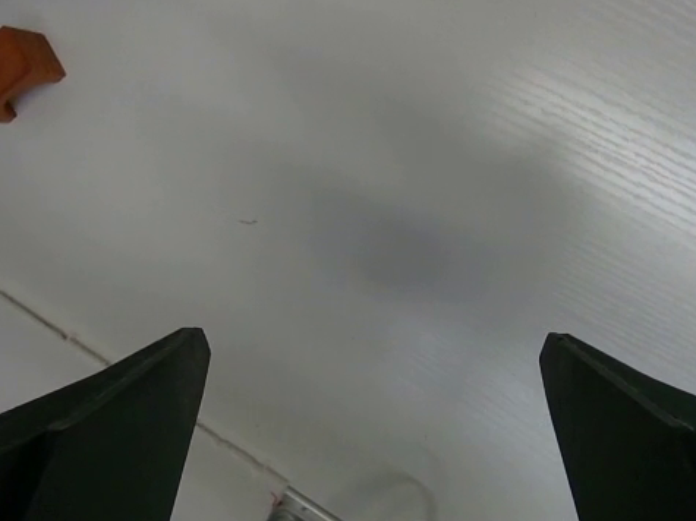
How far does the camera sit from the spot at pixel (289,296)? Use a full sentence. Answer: Looking through the camera, the spot at pixel (289,296) is about 35.1 centimetres away.
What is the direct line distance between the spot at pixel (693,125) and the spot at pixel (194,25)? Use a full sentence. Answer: Between the spot at pixel (693,125) and the spot at pixel (194,25), the distance is 27.4 centimetres.
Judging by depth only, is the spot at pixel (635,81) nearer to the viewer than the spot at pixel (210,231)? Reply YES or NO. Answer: YES
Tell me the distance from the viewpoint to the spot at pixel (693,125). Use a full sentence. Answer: The estimated depth of the spot at pixel (693,125) from the camera is 26.6 centimetres.
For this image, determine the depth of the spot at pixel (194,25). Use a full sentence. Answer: The spot at pixel (194,25) lies at roughly 33.9 centimetres from the camera.
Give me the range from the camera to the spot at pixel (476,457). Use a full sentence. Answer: The distance between the lens and the spot at pixel (476,457) is 33.2 centimetres.
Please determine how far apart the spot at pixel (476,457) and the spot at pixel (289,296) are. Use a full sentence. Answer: The distance of the spot at pixel (476,457) from the spot at pixel (289,296) is about 14.6 centimetres.
